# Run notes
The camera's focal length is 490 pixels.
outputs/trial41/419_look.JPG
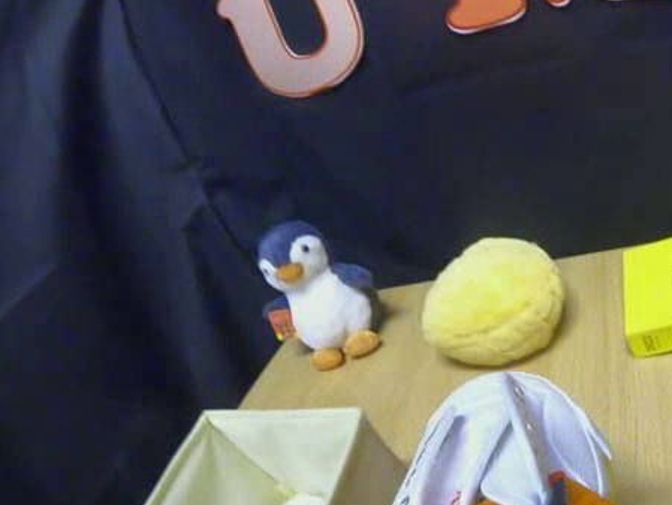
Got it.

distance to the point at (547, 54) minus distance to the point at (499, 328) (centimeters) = 9.8
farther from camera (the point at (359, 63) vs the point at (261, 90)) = point at (261, 90)
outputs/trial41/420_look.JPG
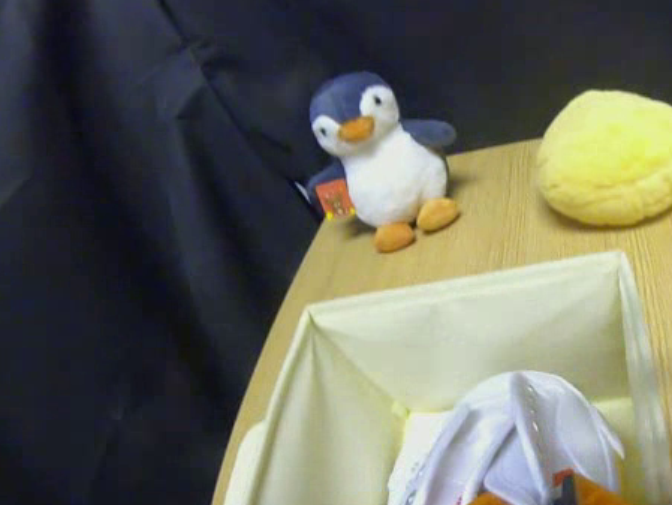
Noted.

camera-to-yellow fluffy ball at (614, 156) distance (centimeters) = 36.6
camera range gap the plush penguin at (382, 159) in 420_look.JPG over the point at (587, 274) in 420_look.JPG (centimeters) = 32.4
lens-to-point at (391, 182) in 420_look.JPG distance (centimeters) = 53.5
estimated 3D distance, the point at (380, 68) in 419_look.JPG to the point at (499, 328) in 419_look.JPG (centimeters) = 50.3
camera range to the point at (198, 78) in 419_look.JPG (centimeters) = 95.5
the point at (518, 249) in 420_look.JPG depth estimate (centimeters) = 47.1
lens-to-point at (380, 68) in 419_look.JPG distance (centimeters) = 73.0
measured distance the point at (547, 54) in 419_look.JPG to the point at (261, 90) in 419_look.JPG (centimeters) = 52.7
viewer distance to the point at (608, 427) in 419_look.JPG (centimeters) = 36.3
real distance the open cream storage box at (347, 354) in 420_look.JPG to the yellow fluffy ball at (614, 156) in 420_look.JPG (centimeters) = 29.0
